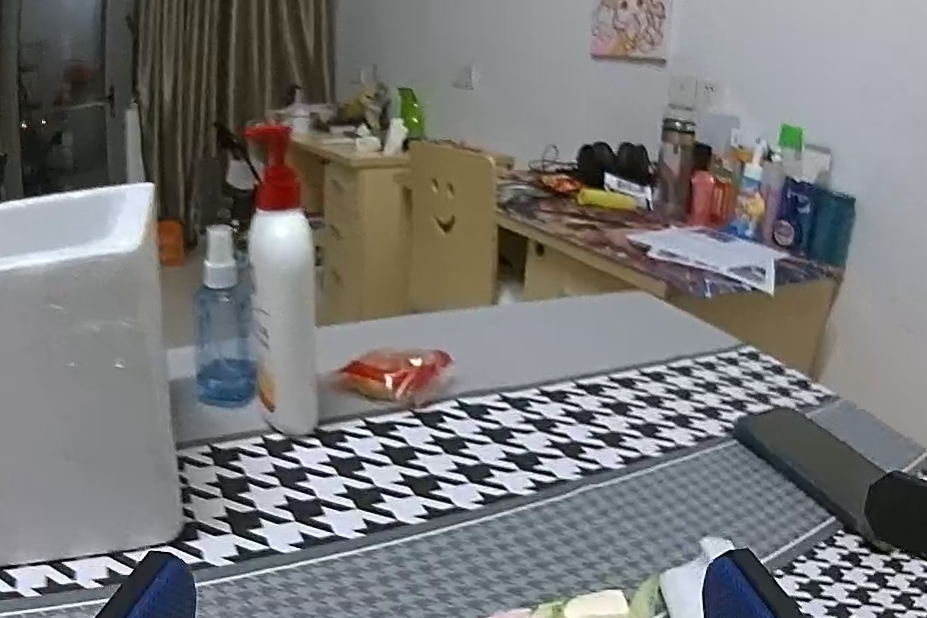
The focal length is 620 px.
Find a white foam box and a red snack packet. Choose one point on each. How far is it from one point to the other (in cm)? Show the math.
White foam box: at (0, 344), depth ≈ 21.5 cm
Red snack packet: at (383, 376), depth ≈ 44.9 cm
Gap in the image plane ≈ 14.7 cm
Depth gap = 44.9 - 21.5 = 23.4 cm
Straight-line distance = √(gap in the image plane² + depth gap²) = √(14.7² + 23.4²) = 27.6 cm
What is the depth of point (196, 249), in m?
3.344
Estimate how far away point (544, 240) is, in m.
1.027
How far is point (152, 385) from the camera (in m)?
0.259
